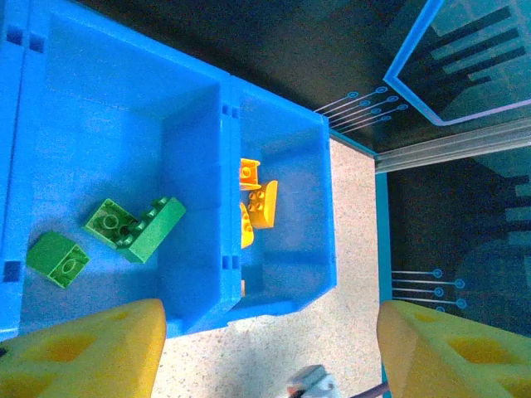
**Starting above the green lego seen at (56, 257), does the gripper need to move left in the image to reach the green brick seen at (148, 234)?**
no

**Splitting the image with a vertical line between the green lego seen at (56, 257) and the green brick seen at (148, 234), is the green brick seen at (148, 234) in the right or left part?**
right

